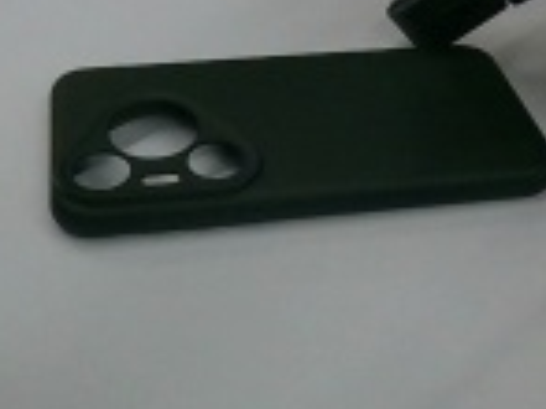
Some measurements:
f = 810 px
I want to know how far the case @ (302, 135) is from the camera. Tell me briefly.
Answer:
The case @ (302, 135) is at a depth of 0.272 meters.
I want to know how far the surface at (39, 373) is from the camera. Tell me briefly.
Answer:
The surface at (39, 373) is at a depth of 0.211 meters.
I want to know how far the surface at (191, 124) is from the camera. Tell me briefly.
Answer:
The surface at (191, 124) is at a depth of 0.280 meters.
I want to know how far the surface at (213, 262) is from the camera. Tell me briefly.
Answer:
The surface at (213, 262) is at a depth of 0.243 meters.
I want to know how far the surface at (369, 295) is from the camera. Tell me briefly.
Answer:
The surface at (369, 295) is at a depth of 0.237 meters.
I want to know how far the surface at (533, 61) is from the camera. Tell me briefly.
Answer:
The surface at (533, 61) is at a depth of 0.330 meters.
